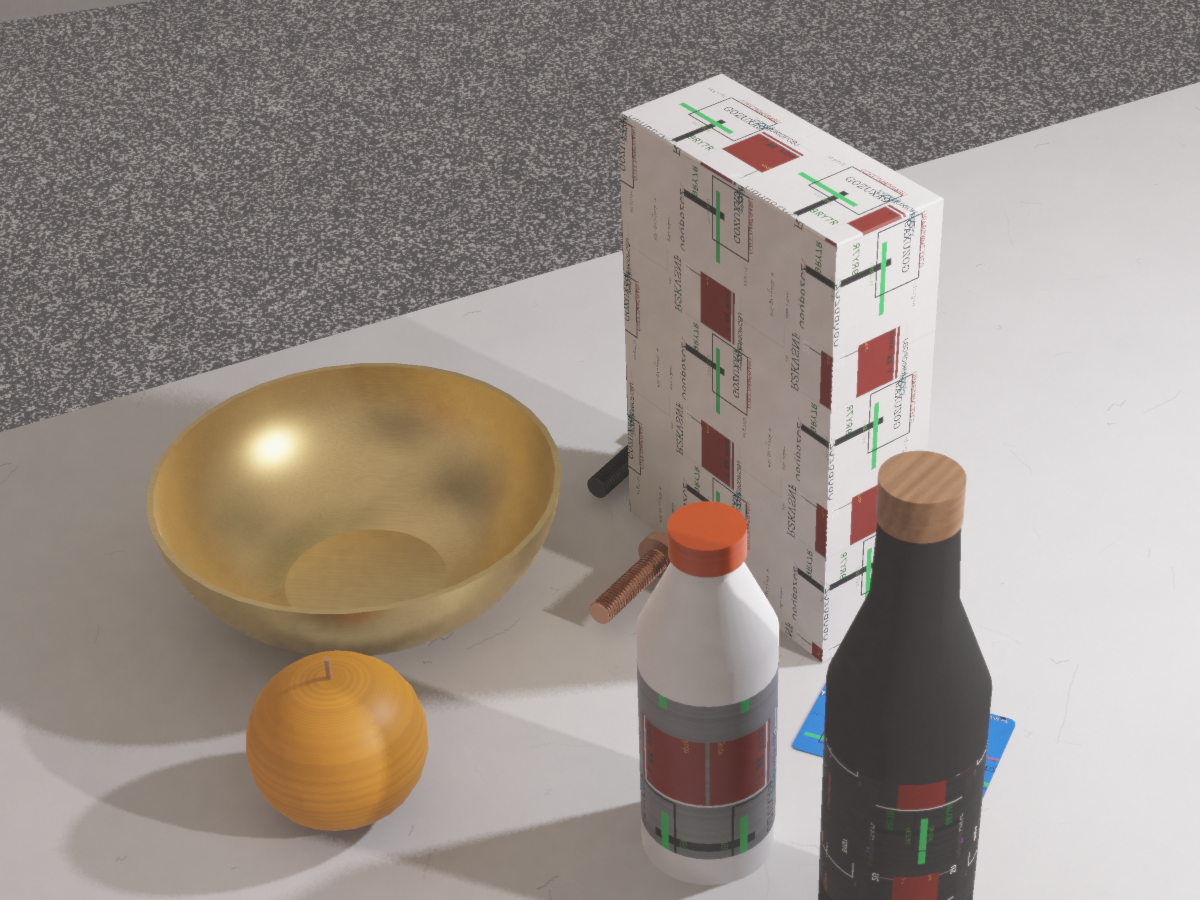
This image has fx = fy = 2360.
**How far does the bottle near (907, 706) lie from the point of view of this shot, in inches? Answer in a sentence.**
The bottle near (907, 706) has a depth from the camera of 32.6 in.

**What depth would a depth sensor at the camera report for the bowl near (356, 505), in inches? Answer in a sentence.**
The estimated depth of the bowl near (356, 505) from the camera is 45.8 in.

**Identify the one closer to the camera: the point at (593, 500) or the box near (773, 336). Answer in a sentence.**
Comparing how far the point at (593, 500) and the box near (773, 336) are from the camera, the nearer is the box near (773, 336).

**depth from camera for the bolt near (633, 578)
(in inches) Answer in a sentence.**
The range from the camera to the bolt near (633, 578) is 43.3 in.

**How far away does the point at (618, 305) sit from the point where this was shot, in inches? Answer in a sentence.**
Seen from the camera, the point at (618, 305) lies at a depth of 51.8 in.

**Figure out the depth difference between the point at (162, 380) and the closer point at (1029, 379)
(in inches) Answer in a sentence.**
With the point at (1029, 379) set to zero depth, the point at (162, 380) sits at 47.7 in.

